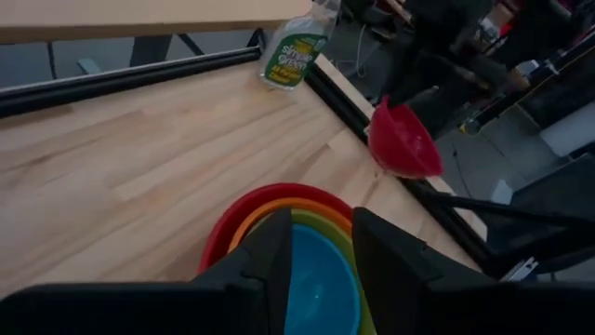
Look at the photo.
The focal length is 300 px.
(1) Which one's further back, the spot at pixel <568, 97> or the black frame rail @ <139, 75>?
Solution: spot at pixel <568, 97>
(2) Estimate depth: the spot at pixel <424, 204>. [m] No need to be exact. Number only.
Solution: 0.72
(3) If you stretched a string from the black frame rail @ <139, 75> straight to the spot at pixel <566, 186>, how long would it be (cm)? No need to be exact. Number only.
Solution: 174
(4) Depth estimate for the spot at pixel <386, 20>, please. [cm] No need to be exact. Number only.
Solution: 37
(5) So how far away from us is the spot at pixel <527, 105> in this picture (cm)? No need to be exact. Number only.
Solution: 445
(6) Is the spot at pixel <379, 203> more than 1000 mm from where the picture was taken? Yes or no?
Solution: No
